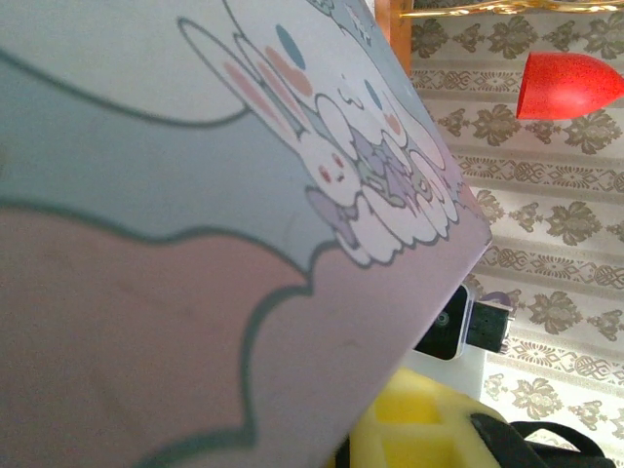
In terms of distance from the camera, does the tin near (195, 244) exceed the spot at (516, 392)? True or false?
False
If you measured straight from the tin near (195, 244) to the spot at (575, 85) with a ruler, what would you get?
545mm
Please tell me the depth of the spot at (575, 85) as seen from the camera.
449mm
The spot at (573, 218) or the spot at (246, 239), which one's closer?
The spot at (246, 239)
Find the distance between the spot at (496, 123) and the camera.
628mm
